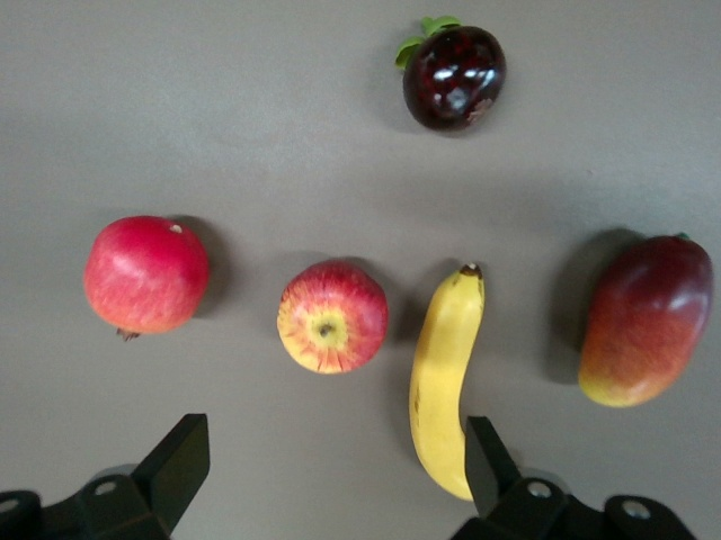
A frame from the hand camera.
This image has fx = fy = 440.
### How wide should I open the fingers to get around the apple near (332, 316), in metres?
Best guess: 0.07 metres.

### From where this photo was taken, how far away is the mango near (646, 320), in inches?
It's roughly 10 inches from the lens.

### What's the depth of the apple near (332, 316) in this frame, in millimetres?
That's 270 millimetres.

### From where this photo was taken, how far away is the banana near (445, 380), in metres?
It's roughly 0.30 metres from the lens.

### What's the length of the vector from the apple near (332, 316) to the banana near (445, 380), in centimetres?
Looks like 10 centimetres.

